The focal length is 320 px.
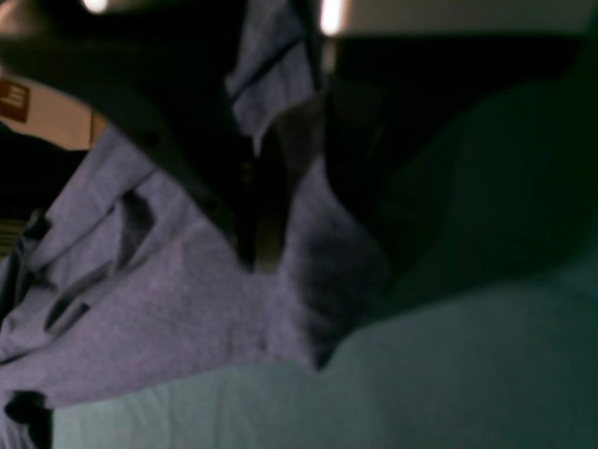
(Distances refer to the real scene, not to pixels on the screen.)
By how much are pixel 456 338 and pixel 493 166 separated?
51 mm

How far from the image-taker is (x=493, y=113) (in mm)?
104

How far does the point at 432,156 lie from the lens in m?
0.113

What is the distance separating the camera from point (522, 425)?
87 millimetres

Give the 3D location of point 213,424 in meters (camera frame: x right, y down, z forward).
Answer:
(-0.041, 0.097, 0.158)

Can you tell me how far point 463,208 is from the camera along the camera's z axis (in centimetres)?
10.4

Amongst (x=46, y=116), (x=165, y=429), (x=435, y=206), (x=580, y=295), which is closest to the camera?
(x=580, y=295)

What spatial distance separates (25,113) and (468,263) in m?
2.722

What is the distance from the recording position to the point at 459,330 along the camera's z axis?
3.91 inches

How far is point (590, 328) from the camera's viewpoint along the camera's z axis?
0.083 m

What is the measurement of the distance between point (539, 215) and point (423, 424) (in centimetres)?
6.8

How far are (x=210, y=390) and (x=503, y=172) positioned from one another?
0.156 meters

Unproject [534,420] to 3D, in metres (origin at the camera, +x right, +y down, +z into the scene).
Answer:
(0.057, 0.048, 0.086)

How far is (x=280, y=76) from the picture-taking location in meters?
0.168

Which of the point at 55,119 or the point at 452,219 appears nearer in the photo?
the point at 452,219

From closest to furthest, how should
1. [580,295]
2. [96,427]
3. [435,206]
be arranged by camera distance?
[580,295]
[435,206]
[96,427]

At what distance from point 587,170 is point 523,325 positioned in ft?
0.139

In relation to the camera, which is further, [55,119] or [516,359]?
[55,119]

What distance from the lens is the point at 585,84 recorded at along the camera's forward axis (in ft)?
0.300

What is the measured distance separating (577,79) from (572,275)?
0.052m

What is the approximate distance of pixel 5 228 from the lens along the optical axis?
0.849 m

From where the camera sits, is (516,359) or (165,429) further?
(165,429)

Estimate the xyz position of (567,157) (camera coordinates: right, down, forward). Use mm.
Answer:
(69, -17, 92)
